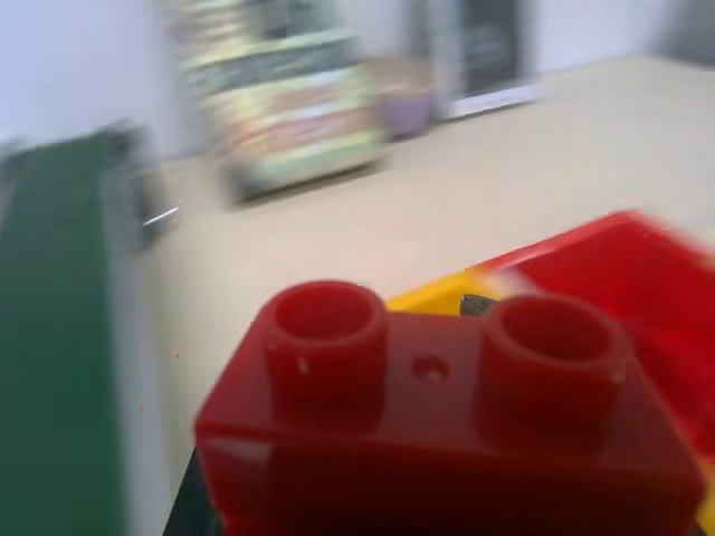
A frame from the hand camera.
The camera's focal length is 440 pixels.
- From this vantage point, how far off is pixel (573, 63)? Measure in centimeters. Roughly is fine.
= 69
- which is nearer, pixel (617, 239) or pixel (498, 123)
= pixel (617, 239)
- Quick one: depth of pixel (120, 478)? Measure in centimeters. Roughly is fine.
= 16
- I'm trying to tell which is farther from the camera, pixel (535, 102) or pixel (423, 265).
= pixel (535, 102)
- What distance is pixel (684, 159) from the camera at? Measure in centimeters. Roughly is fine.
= 47
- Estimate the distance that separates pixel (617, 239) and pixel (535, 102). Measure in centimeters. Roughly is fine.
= 42
